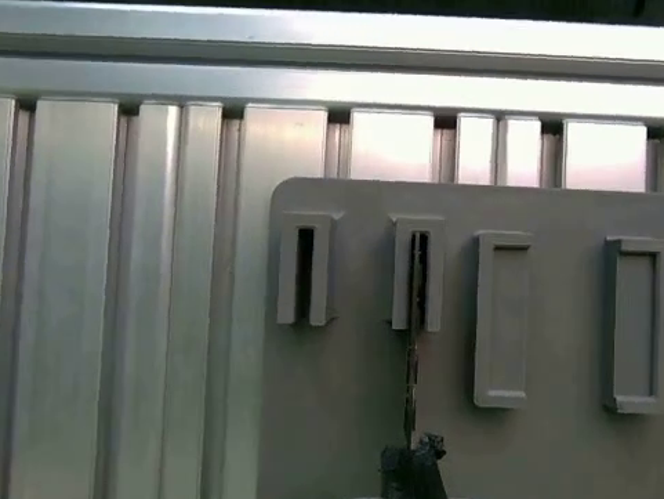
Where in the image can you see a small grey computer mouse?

I can't find the small grey computer mouse in this picture.

Is a slotted post visible? Answer yes or no.

Yes

Where in the image can you see the fixture plate?

[552, 480]

